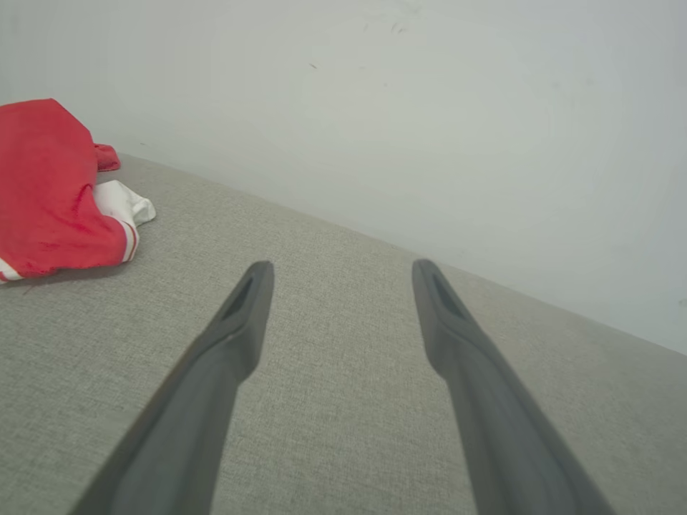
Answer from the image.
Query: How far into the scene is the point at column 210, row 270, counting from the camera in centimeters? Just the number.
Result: 31.5
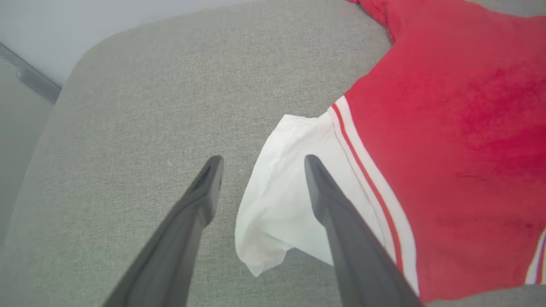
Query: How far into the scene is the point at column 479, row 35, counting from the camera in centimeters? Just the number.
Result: 18.0
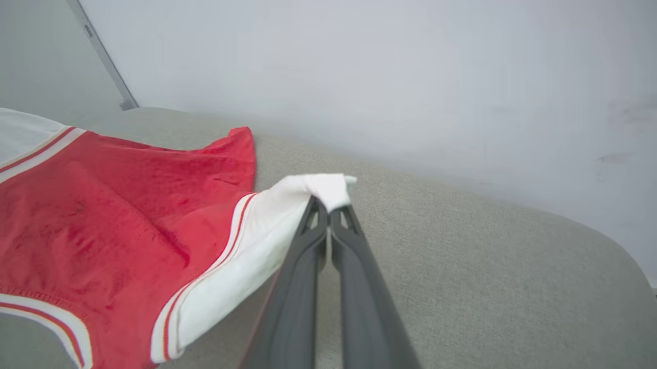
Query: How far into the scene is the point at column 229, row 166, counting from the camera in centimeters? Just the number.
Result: 42.7
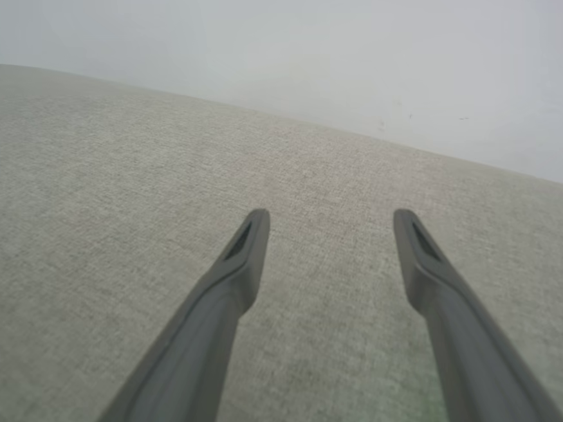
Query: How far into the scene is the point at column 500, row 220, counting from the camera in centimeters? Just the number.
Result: 16.6
